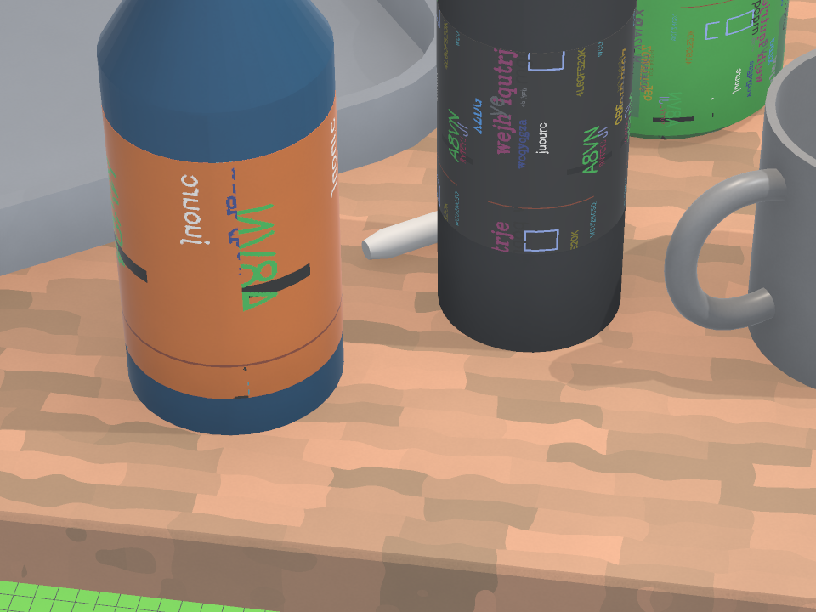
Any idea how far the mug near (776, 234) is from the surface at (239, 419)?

Approximately 0.174 metres

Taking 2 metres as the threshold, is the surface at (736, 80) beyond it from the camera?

No

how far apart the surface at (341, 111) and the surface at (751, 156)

Approximately 0.145 metres

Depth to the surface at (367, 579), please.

Approximately 0.804 metres

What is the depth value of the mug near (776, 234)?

Approximately 0.833 metres

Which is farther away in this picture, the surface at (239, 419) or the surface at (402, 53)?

The surface at (402, 53)

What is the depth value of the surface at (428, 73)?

Approximately 0.943 metres

